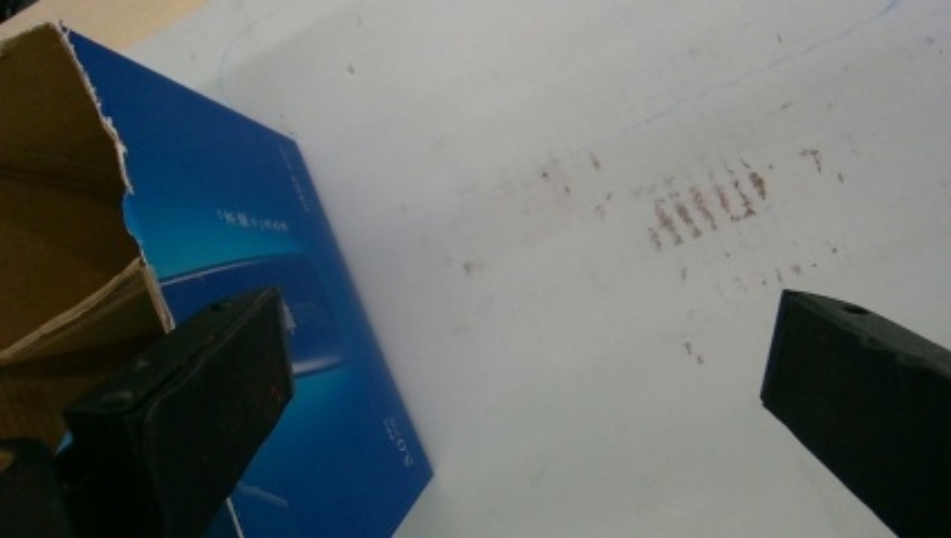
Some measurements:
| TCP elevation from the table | 197 mm |
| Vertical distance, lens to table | 310 mm |
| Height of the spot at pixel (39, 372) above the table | 136 mm |
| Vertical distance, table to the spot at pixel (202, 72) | 0 mm |
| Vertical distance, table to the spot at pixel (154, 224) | 154 mm |
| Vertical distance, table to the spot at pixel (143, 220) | 159 mm |
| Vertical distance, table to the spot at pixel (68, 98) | 133 mm |
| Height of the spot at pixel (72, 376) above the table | 123 mm |
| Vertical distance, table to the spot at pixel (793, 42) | 0 mm |
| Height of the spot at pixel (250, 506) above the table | 160 mm |
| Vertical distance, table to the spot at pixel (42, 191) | 105 mm |
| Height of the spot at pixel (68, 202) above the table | 93 mm |
